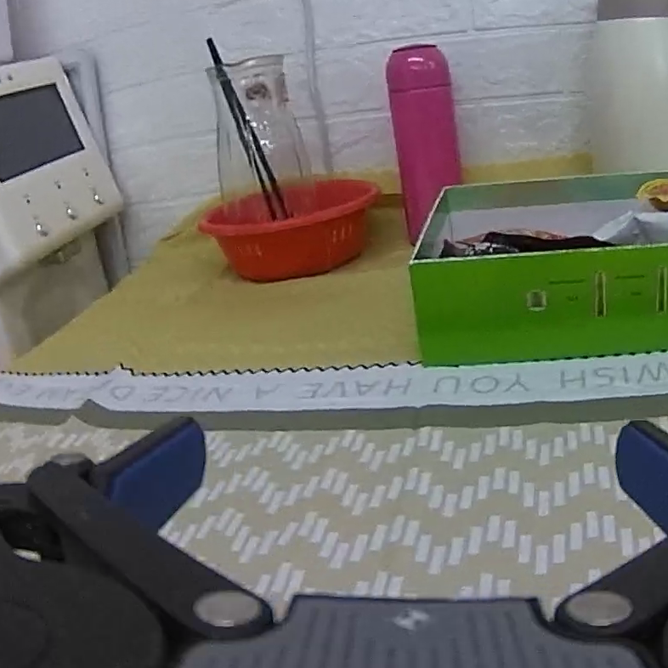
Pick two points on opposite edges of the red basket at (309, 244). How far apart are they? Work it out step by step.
True size ≈ 13.7 cm
Edges: (221, 247), (366, 218)
Size in pixels = √((366 − 221)² + (247 − 218)²) = 148 px
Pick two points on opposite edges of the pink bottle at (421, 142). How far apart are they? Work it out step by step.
True size ≈ 5.8 cm
Edges: (396, 146), (456, 138)
Size in pixels = √((456 − 396)² + (146 − 138)²) = 61 px
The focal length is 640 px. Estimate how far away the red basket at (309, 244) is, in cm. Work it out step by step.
Distance = focal length × true size ÷ size in pixels = 640 × 13.7 ÷ 148 = 59.2 cm
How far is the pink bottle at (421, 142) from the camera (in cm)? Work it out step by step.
Distance = focal length × true size ÷ size in pixels = 640 × 5.8 ÷ 61 = 60.9 cm
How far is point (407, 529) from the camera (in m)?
0.250
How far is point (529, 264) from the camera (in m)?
0.351
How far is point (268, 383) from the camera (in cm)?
38.8
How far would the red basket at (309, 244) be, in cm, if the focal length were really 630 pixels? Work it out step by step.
Distance = focal length × true size ÷ size in pixels = 630 × 13.7 ÷ 148 = 58.3 cm
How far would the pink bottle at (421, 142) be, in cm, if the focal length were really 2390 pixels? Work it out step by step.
Distance = focal length × true size ÷ size in pixels = 2390 × 5.8 ÷ 61 = 227.2 cm
